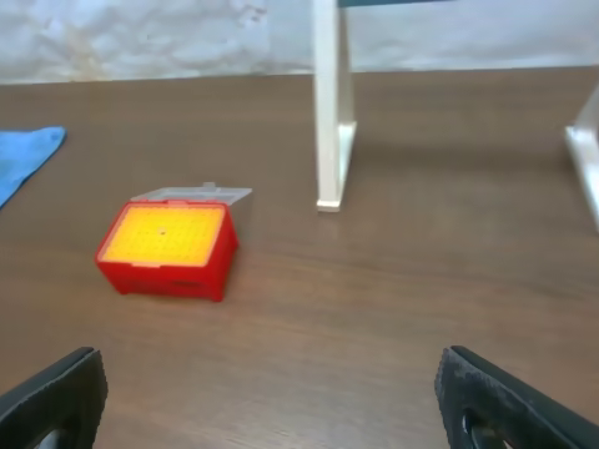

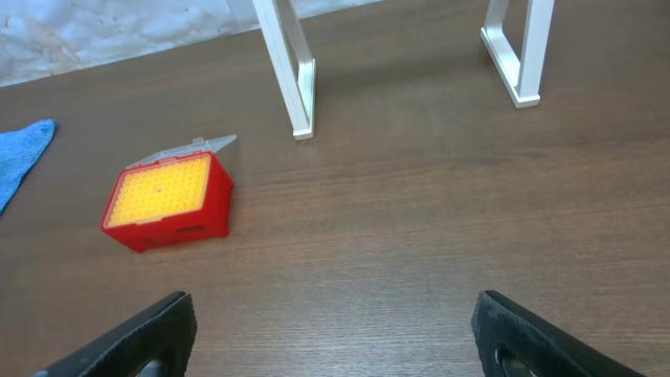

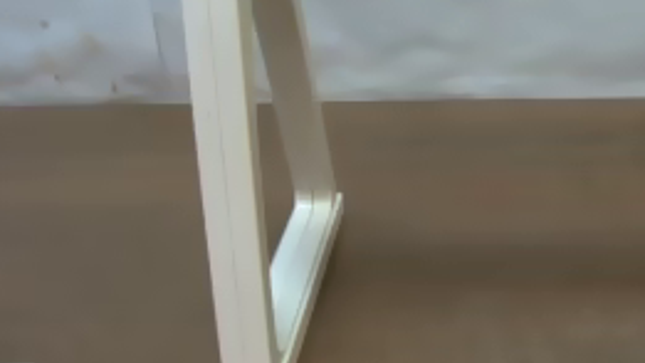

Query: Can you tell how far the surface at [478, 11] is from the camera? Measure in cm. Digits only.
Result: 59.2
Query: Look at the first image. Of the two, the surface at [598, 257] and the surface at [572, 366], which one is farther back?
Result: surface at [598, 257]
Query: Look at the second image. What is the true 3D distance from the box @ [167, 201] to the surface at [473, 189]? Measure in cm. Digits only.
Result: 33.0
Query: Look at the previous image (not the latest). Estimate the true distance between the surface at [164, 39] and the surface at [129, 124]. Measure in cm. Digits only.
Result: 22.6
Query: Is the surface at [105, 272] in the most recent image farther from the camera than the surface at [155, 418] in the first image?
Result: Yes.
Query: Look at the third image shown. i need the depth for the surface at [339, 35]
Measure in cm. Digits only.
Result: 61.9
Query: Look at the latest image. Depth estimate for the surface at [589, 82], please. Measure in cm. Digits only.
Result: 59.8
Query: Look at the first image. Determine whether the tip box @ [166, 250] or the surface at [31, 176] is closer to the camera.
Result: tip box @ [166, 250]
